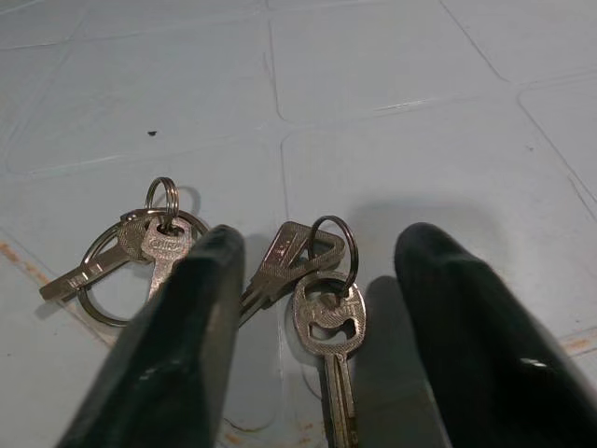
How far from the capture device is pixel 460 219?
0.123 metres

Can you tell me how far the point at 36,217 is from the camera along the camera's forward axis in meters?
0.129

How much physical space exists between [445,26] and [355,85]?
0.078 meters

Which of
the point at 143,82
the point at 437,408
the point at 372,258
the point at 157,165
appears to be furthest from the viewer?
the point at 143,82

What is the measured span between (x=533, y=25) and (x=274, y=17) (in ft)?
0.470

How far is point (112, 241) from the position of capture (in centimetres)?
12.3

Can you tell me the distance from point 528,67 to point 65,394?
224 mm

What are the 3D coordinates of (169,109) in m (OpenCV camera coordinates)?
(-0.056, -0.047, 0.165)

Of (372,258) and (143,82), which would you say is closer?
(372,258)

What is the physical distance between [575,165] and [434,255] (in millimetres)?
93

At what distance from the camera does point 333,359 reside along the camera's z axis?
0.094 metres

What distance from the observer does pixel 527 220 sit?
12.2cm

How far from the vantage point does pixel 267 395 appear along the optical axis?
9.6cm

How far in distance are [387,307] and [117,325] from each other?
0.078m

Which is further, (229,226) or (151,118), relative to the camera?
(151,118)

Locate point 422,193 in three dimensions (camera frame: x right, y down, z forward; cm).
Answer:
(4.4, -0.8, 13.0)

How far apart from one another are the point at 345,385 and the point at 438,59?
0.535ft

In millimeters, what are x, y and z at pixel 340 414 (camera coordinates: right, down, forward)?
(11, 46, 87)

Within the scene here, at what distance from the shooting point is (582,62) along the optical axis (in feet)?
0.590

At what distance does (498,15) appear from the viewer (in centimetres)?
21.3

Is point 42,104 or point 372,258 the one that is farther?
point 42,104

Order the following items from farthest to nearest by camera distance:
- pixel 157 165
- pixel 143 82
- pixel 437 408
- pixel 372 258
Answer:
pixel 143 82 > pixel 157 165 > pixel 372 258 > pixel 437 408

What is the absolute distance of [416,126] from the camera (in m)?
0.154
